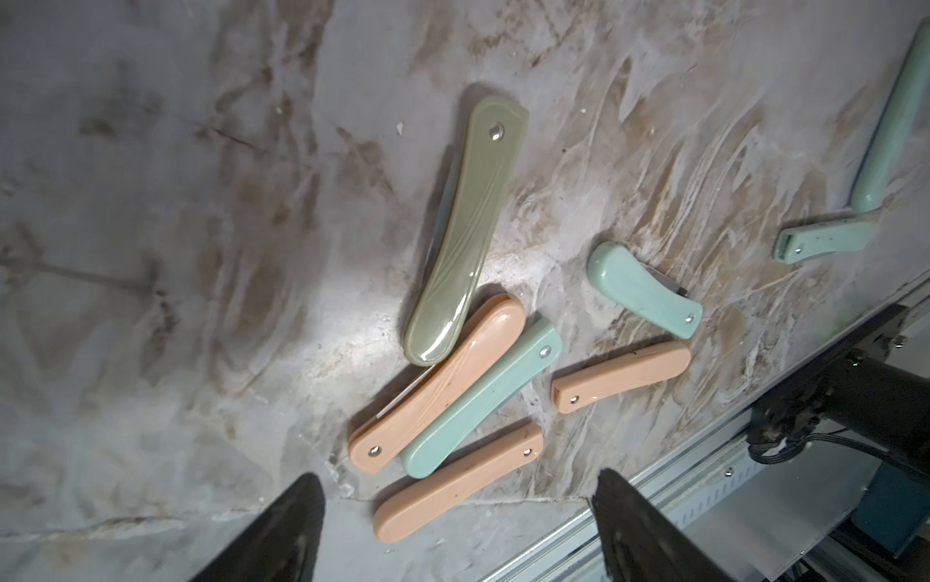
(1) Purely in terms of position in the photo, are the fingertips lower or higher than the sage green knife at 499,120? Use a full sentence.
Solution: The fingertips are lower in the photo.
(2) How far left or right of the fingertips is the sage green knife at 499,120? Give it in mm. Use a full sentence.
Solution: To line the gripper up with the sage green knife at 499,120, it needs to move 14 mm right.
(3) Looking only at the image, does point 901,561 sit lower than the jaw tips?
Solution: Yes.
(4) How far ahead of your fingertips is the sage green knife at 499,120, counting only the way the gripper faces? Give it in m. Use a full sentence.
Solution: The gripper's remaining advance to be level with the sage green knife at 499,120 is 0.066 m.
